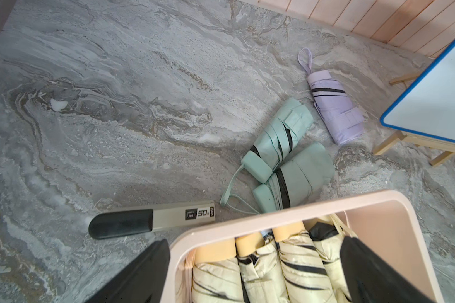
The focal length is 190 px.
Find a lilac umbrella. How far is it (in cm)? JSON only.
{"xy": [337, 107], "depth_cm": 38.3}
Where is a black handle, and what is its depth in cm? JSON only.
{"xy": [123, 224], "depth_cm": 21.9}
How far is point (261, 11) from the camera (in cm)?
45.0
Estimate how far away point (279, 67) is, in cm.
42.0
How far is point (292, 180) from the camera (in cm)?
31.5
